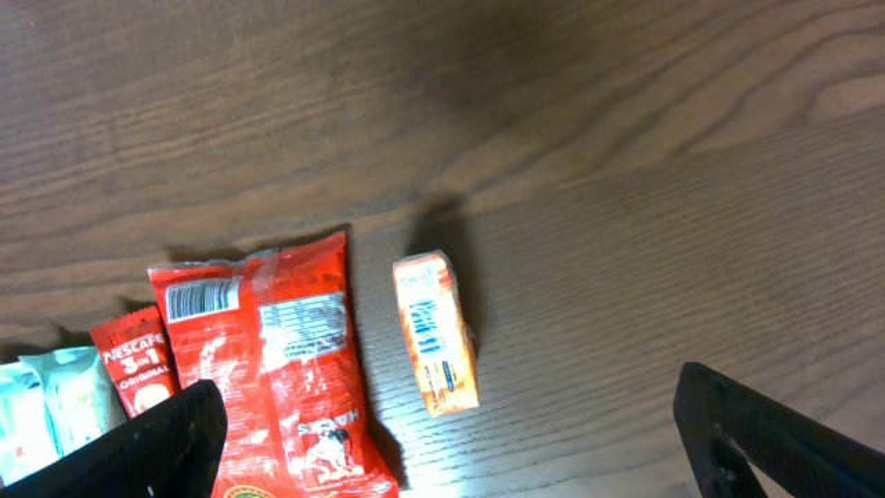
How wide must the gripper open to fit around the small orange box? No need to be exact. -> Approx. 1 inch.
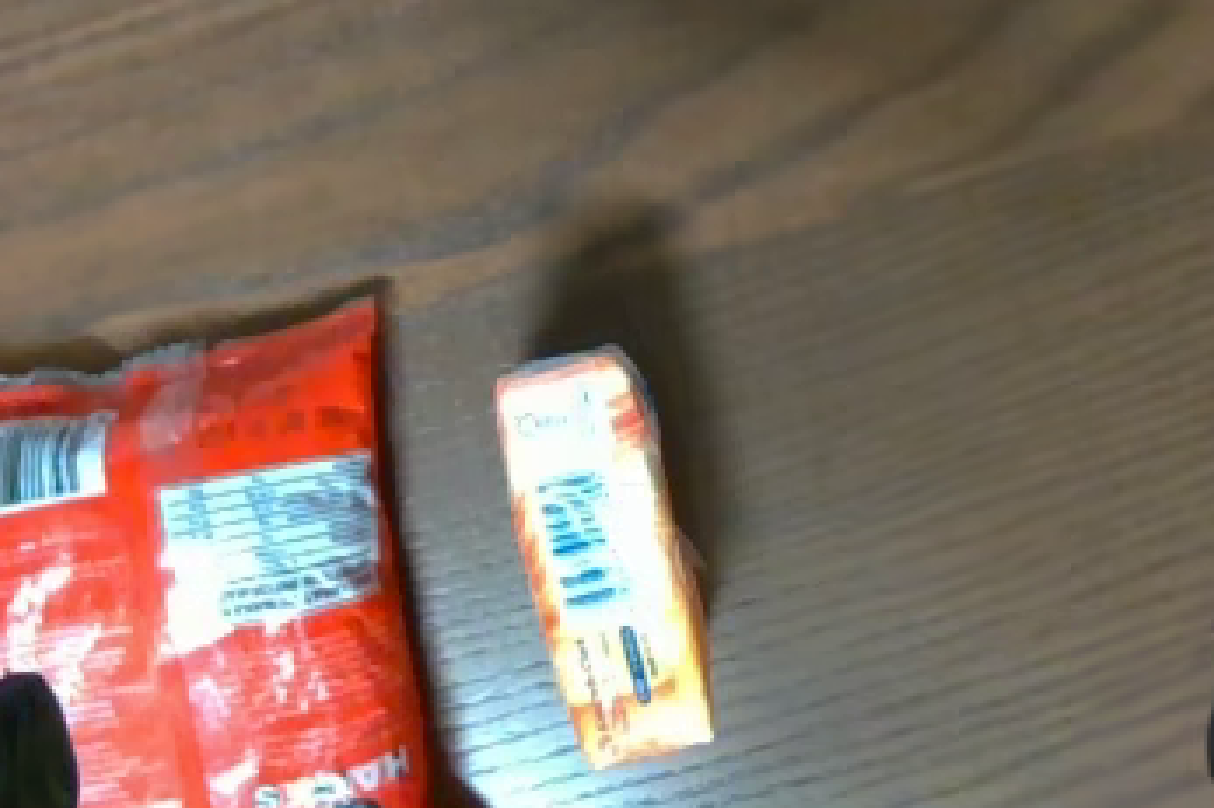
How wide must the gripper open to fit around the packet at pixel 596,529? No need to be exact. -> Approx. 1 inch.
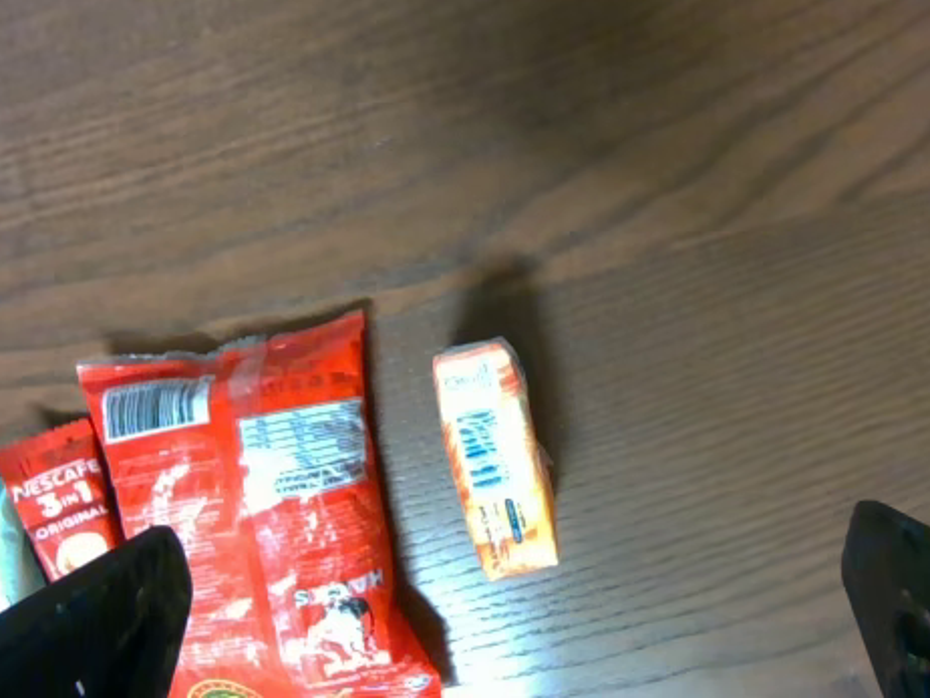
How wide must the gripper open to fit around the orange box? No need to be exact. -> Approx. 1 inch.
